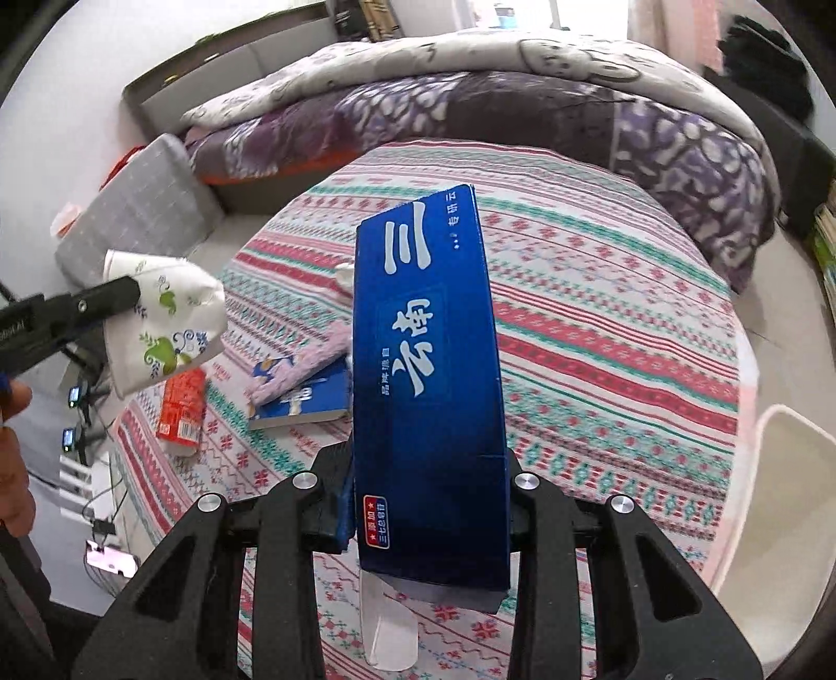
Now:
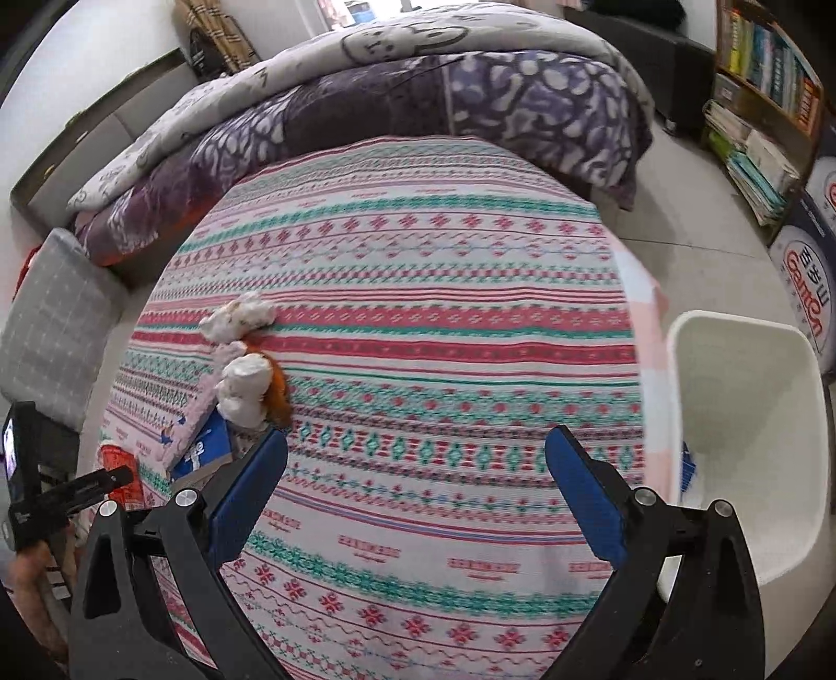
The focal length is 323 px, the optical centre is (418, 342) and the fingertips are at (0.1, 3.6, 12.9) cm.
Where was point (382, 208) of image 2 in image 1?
[552, 220]
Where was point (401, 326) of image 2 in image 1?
[558, 339]
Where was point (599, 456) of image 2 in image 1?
[690, 507]
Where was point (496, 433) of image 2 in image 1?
[622, 463]
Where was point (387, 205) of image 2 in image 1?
[558, 219]
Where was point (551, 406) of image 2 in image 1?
[669, 452]
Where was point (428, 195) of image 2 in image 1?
[595, 223]
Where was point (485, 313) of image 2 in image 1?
[632, 351]
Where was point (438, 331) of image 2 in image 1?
[592, 355]
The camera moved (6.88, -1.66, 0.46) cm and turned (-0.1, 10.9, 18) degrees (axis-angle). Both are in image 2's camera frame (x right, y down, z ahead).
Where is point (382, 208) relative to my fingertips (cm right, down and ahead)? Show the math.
In image 1: (552, 220)
Lens distortion: too large to triangulate
Depth by eye ≈ 29.5 cm
Right of the camera ≈ -3.5 cm
Down from the camera ≈ -13.0 cm
Offset = (right, down, depth) − fingertips = (-3.5, -13.0, 29.5) − (0.1, 3.6, 12.9) = (-3.6, -16.6, 16.6) cm
Between the fingers? no
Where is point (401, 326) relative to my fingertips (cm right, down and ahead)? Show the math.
In image 1: (558, 339)
Lens distortion: too large to triangulate
Depth by eye ≈ 23.9 cm
Right of the camera = (x − centre x) × depth / focal length = (401 − 418) × 23.9 / 323 = -1.3 cm
Down from the camera = (y − centre y) × depth / focal length = (326 − 342) × 23.9 / 323 = -1.2 cm
Offset = (right, down, depth) − fingertips = (-1.3, -1.2, 23.9) − (0.1, 3.6, 12.9) = (-1.4, -4.8, 11.0) cm
Between the fingers? no
